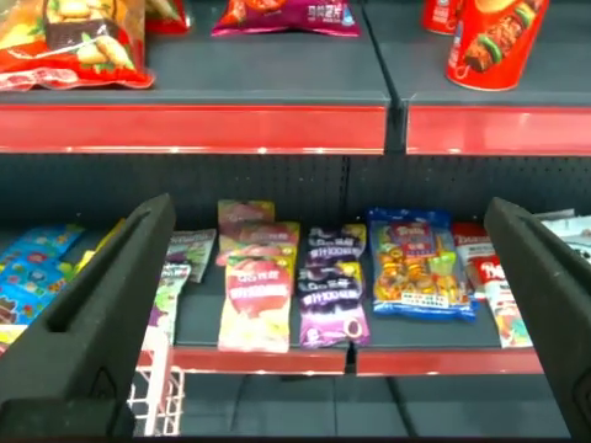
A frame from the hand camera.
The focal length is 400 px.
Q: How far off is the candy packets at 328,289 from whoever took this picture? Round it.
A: roughly 68 centimeters
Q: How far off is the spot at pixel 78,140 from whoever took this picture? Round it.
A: roughly 36 centimeters
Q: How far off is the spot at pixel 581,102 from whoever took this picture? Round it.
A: roughly 34 centimeters
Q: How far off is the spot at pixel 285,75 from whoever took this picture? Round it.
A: roughly 38 centimeters
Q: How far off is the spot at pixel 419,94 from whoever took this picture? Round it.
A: roughly 35 centimeters
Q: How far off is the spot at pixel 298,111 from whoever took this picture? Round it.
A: roughly 34 centimeters
